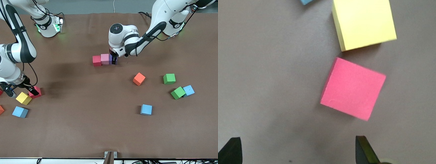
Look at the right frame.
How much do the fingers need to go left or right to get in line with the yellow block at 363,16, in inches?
2.8 in to the right.
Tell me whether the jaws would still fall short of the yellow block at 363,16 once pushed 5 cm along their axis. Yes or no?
Yes
